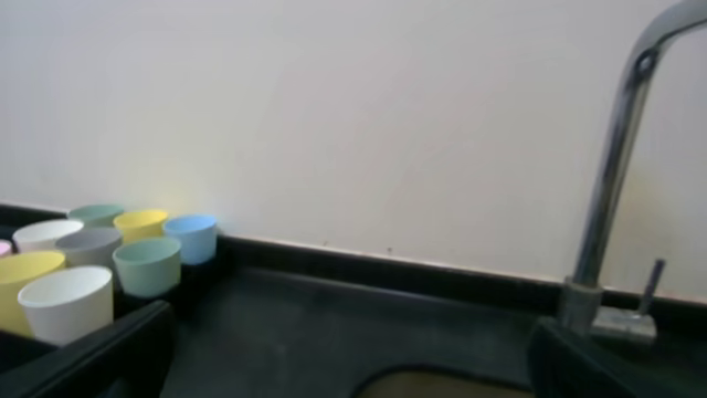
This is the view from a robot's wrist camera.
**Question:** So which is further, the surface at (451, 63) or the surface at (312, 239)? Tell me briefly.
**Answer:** Probably the surface at (312, 239).

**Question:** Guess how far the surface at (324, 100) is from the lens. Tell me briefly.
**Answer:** Roughly 19.4 inches.

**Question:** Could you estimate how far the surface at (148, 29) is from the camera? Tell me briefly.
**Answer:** Around 20.9 inches.

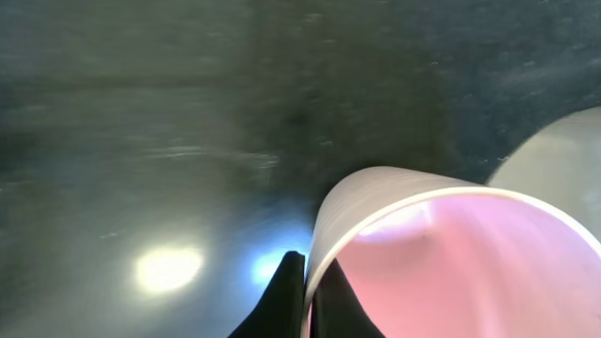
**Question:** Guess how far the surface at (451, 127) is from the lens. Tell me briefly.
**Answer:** Roughly 6.4 inches.

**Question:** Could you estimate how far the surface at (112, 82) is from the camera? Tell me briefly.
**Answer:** Around 5.5 inches.

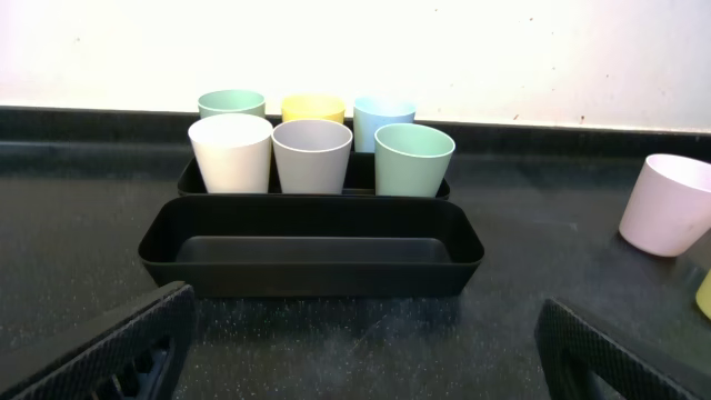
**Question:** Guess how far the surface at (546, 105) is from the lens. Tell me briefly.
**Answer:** Roughly 19.4 inches.

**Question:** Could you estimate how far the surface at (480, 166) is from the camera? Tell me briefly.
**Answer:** Around 19.6 inches.

